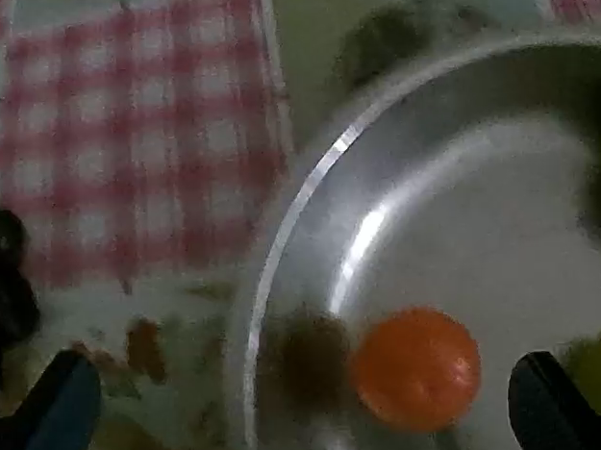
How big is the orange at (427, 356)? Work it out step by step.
True span ≈ 3.4 cm
Opposite edges: (381, 419), (454, 321)
Apparent span = √((454 − 381)² + (419 − 321)²) = 122 px
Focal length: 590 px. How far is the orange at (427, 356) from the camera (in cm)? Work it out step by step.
Depth = focal length × true span / apparent span = 590 × 3.4 / 122 = 16.4 cm
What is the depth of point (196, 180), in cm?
21.4
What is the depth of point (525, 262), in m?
0.191
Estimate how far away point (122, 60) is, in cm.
23.8
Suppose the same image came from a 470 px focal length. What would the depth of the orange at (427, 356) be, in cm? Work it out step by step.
Depth = focal length × true span / apparent span = 470 × 3.4 / 122 = 13.1 cm
